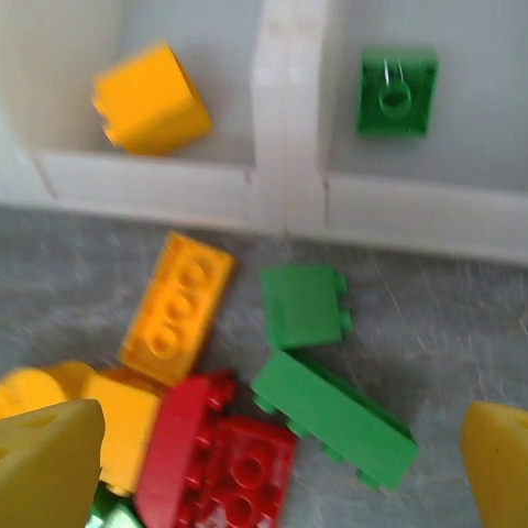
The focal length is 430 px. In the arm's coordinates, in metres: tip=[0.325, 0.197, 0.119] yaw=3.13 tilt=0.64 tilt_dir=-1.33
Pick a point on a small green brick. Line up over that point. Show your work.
Small green brick: pixel (304, 314)
Going straight down, the gripper lands at: (318, 384)
Offset right in the picture ~ -0.006 m
Offset up in the picture ~ 0.027 m
Picture right, in the arm's axes = (cos(yaw), sin(yaw)) = (cos(3.13), sin(3.13)) = (-1.000, 0.012)
Picture up, in the arm's axes = (-sin(yaw), cos(yaw)) = (-0.012, -1.000)
Move = offset right * picture right + offset up * picture up = -0.006 * (-1.000, 0.012) + 0.027 * (-0.012, -1.000) = (0.006, -0.027) m
New position = tip + move = (0.325, 0.197) + (0.006, -0.027) = (0.331, 0.170) m
Distance to move = sqrt(0.006**2 + (-0.027)**2) = 0.028 m
Lined up already (within 0.02 m)? 0.028 >= 0.02, so no
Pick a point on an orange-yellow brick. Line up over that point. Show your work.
Orange-yellow brick: pixel (169, 330)
Going straight down, the gripper lands at: (318, 384)
Offset right in the picture ~ -0.068 m
Offset up in the picture ~ 0.020 m
Picture right, in the arm's axes = (cos(yaw), sin(yaw)) = (cos(3.13), sin(3.13)) = (-1.000, 0.012)
Picture up, in the arm's axes = (-sin(yaw), cos(yaw)) = (-0.012, -1.000)
Move = offset right * picture right + offset up * picture up = -0.068 * (-1.000, 0.012) + 0.020 * (-0.012, -1.000) = (0.068, -0.021) m
New position = tip + move = (0.325, 0.197) + (0.068, -0.021) = (0.393, 0.176) m
Distance to move = sqrt(0.068**2 + (-0.021)**2) = 0.071 m
Lined up already (within 0.02 m)? 0.071 >= 0.02, so no
